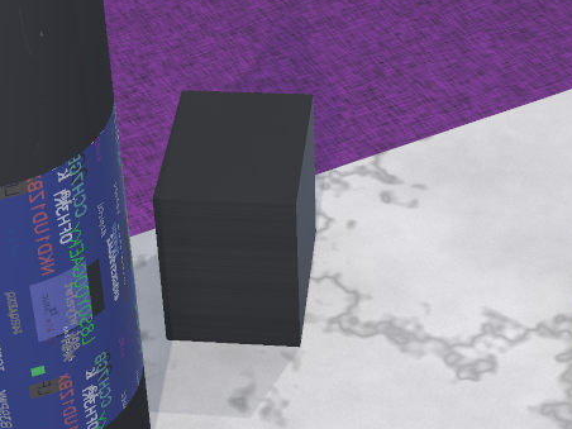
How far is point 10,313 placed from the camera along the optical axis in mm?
506

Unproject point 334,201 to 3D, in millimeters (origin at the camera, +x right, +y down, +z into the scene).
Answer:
(22, -6, 720)

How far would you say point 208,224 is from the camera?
611mm

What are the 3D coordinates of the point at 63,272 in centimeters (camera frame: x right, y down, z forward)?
(-7.1, 1.9, 50.7)

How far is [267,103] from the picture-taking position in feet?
2.15

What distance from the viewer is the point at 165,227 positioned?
0.61 m

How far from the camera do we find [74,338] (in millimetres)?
524

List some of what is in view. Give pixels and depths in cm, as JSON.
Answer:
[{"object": "block", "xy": [237, 218], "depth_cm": 60.7}]

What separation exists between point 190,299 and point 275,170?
0.209 feet

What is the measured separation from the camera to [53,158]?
0.48 m

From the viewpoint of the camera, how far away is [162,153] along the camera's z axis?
2.04 metres

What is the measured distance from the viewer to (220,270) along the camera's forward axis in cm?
62.4
